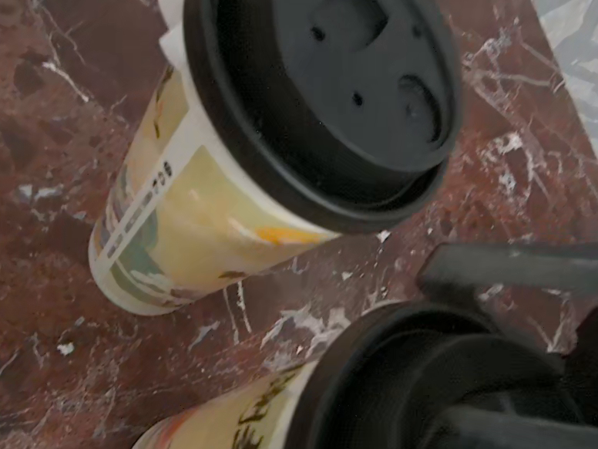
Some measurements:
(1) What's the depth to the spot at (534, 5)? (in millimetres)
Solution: 739 millimetres
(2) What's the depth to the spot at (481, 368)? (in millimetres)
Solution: 117 millimetres
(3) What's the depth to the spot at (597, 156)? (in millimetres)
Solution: 628 millimetres
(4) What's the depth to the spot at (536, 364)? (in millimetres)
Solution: 128 millimetres
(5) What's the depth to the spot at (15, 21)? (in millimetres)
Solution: 282 millimetres
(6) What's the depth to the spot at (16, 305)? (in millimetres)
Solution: 240 millimetres
